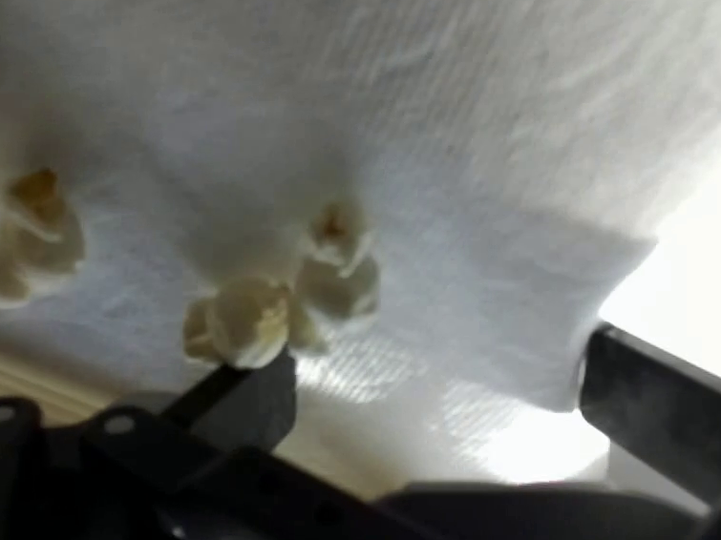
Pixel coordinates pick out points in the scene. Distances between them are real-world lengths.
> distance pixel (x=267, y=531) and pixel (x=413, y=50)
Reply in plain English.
~2.8 in
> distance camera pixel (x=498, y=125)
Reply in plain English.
About 4.6 in from the camera.
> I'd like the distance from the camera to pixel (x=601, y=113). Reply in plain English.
4.6 in.
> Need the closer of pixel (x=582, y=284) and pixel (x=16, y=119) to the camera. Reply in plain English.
It's pixel (x=16, y=119).
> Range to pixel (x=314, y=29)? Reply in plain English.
4.1 in or so.
